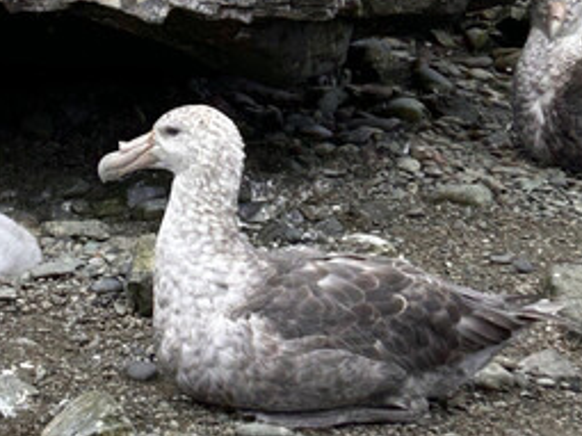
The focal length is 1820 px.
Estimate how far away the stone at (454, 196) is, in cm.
720.3
